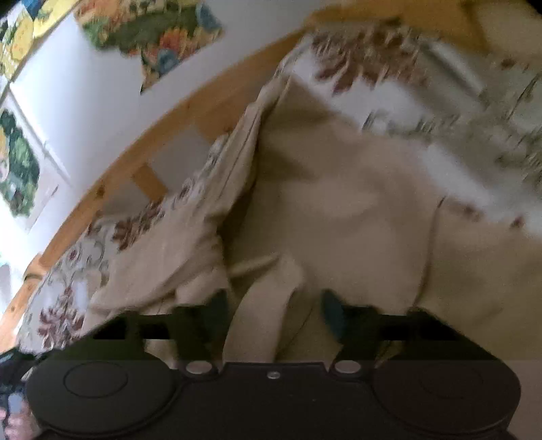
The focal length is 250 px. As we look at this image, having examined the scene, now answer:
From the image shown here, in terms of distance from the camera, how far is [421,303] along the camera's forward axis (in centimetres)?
12.8

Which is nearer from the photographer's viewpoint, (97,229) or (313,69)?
(313,69)

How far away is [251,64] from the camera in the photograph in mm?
427

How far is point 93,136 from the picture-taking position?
47.3 centimetres

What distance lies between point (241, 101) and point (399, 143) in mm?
374

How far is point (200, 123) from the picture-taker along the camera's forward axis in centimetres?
47.2

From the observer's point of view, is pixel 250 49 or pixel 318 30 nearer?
pixel 318 30

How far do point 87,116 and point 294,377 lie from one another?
0.690m

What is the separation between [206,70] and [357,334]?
1.933ft

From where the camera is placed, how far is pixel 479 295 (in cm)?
10.0

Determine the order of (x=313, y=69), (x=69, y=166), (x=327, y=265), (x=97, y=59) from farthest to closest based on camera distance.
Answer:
(x=69, y=166) > (x=97, y=59) > (x=313, y=69) > (x=327, y=265)

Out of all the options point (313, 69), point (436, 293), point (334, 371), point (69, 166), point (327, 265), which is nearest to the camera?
point (334, 371)

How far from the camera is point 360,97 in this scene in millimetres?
235

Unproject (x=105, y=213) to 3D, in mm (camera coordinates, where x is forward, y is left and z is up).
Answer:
(520, 420, 48)

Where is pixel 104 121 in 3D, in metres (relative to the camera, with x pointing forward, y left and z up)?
(0.464, 0.414, 0.271)

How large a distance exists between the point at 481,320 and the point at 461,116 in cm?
18.2

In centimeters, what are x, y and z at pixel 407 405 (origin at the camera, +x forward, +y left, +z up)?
(3.9, -2.8, -3.6)

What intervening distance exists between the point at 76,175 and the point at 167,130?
1.026 ft

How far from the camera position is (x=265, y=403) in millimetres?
44

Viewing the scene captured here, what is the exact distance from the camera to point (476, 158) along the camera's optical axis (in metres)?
0.134

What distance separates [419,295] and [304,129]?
0.634 ft

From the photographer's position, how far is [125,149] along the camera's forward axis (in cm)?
46.8

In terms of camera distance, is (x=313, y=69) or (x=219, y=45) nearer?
(x=313, y=69)
